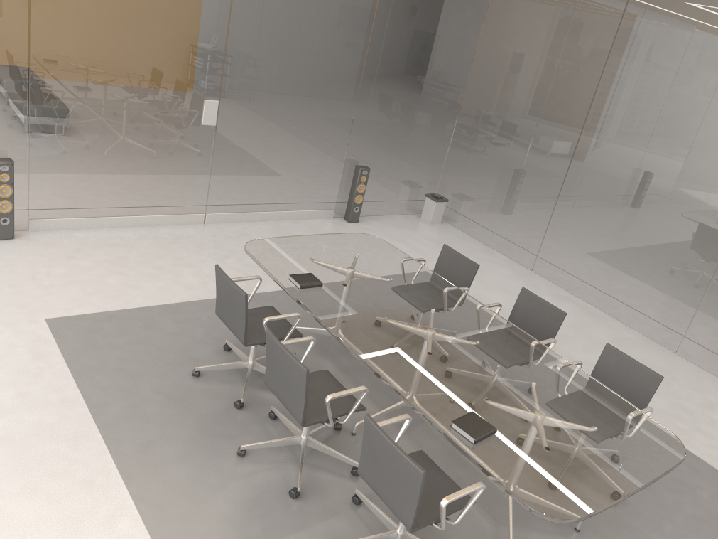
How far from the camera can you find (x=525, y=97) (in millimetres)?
7493

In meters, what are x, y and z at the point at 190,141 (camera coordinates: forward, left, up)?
(6.27, 1.68, 1.28)

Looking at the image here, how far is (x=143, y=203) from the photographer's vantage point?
6269 millimetres

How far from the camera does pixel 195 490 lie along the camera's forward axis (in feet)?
11.1

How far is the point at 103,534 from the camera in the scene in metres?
3.02

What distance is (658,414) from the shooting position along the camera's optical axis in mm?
5168

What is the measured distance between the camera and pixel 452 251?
533 cm

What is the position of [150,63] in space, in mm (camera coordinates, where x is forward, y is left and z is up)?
(5708, 1895, 1866)

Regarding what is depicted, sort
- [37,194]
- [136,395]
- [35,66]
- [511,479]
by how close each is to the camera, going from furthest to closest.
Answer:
[37,194] > [35,66] > [136,395] > [511,479]

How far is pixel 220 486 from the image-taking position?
3.45 meters

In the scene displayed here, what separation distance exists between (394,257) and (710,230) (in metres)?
3.19

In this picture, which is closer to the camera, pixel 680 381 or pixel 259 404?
pixel 259 404

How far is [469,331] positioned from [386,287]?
694 millimetres

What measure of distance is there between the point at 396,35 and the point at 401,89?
2.12 feet

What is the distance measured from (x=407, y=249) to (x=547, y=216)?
168cm

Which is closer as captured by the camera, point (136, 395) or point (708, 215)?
point (136, 395)

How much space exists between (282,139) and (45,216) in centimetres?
251

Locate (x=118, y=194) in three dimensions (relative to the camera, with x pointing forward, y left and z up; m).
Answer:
(6.08, 2.32, 0.72)

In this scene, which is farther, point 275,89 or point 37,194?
point 275,89

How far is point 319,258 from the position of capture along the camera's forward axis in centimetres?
474

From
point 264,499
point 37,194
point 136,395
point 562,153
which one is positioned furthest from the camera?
point 562,153

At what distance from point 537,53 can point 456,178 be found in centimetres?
188

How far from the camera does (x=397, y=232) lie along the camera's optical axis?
309 inches
